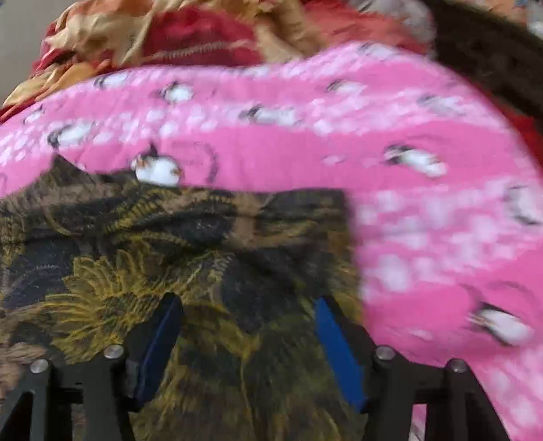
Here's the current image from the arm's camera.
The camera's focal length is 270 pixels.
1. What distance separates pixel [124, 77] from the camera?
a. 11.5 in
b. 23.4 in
a.
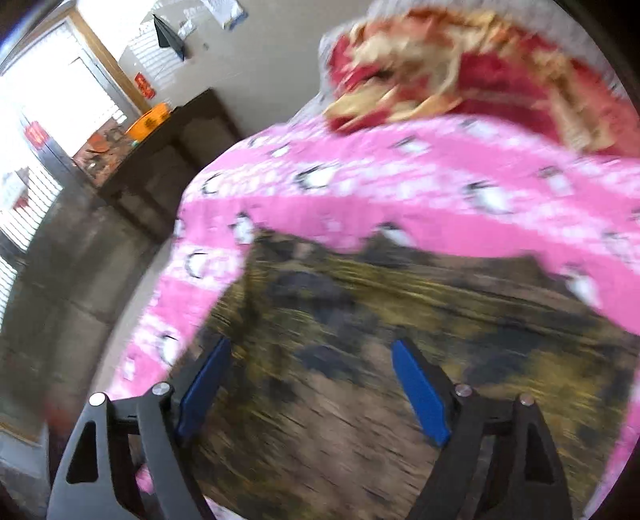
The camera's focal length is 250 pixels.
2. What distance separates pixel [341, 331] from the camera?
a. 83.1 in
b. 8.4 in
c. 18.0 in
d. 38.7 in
b.
